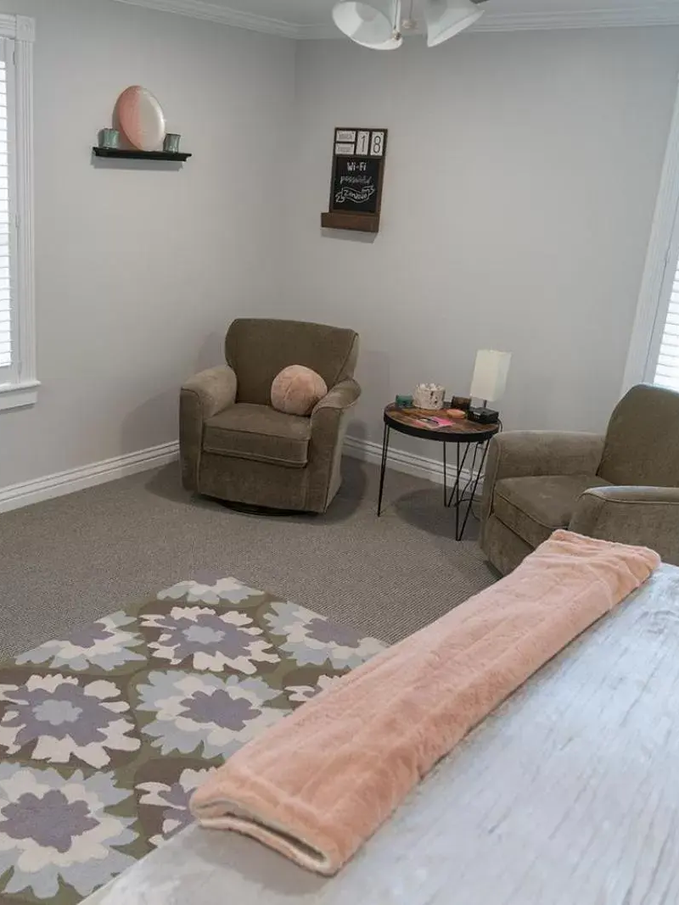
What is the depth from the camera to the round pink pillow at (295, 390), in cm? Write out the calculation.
Edge pixels: (269, 390), (328, 390)
Physical size parallel to the image plane ≈ 29.9 cm
Apparent size = 328 − 269 = 59 px
Focal length ≈ 890 px
Distance from the camera = focal length × physical size / apparent size = 890 × 29.9 / 59 = 451.0 cm
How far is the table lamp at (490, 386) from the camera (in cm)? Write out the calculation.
Edge pixels: (494, 349), (481, 422)
Physical size parallel to the image plane ≈ 36.0 cm
Apparent size = √((494 − 481)² + (422 − 349)²) = 74 px
Distance from the camera = focal length × physical size / apparent size = 890 × 36.0 / 74 = 433.0 cm
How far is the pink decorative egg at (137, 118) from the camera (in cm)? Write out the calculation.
Edge pixels: (140, 86), (140, 150)
Physical size parallel to the image plane ≈ 31.7 cm
Apparent size = 150 − 86 = 64 px
Distance from the camera = focal length × physical size / apparent size = 890 × 31.7 / 64 = 440.8 cm
